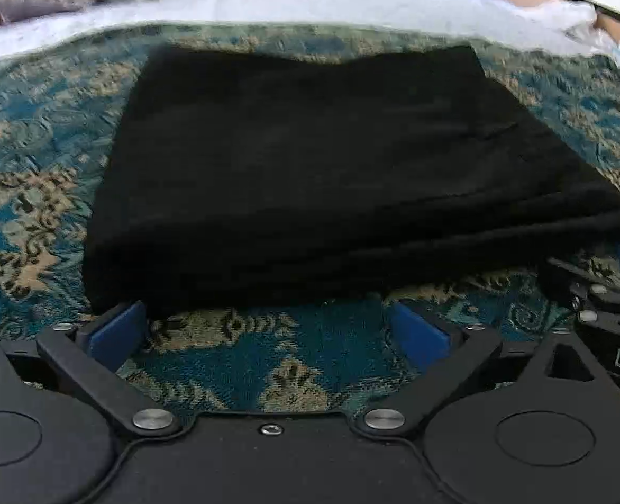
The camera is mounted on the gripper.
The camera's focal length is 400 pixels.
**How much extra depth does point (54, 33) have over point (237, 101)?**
around 30.6 centimetres

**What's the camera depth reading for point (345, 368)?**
around 14.2 centimetres

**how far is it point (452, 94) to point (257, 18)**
around 45.3 centimetres

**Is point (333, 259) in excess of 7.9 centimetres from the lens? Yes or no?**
yes

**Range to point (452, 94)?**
around 27.9 centimetres

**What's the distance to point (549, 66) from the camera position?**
around 51.2 centimetres

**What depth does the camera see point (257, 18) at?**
around 58.2 centimetres

